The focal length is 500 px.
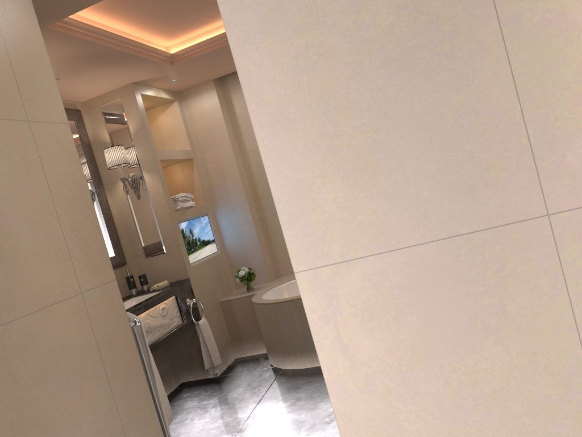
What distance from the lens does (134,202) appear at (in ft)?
13.7

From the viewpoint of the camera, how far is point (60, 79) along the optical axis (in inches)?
139

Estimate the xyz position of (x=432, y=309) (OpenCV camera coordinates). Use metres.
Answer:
(0.24, 0.16, 0.87)

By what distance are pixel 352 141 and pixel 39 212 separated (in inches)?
50.6

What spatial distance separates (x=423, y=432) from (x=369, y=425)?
97mm

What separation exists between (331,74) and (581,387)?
25.8 inches

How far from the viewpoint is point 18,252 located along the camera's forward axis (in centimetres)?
159

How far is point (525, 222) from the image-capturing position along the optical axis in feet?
2.64

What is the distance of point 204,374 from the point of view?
4.21 meters

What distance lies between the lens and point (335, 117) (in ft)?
2.85

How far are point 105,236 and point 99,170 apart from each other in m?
0.57

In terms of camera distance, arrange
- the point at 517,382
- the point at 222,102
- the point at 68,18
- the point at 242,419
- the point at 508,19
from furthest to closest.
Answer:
the point at 222,102, the point at 242,419, the point at 68,18, the point at 517,382, the point at 508,19

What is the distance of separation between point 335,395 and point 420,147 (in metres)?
0.48

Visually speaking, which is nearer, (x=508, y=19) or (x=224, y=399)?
(x=508, y=19)

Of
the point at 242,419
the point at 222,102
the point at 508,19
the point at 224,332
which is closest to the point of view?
the point at 508,19

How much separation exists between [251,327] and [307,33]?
12.6ft

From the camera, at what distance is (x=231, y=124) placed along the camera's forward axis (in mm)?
4802

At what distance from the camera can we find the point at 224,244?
4.84 meters

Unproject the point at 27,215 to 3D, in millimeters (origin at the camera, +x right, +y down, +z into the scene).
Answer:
(-870, -10, 1664)

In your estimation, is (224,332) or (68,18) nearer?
(68,18)

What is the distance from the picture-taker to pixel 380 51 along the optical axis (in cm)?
83

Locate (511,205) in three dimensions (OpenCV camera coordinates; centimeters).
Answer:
(35, -2, 81)

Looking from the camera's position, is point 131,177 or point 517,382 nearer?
point 517,382
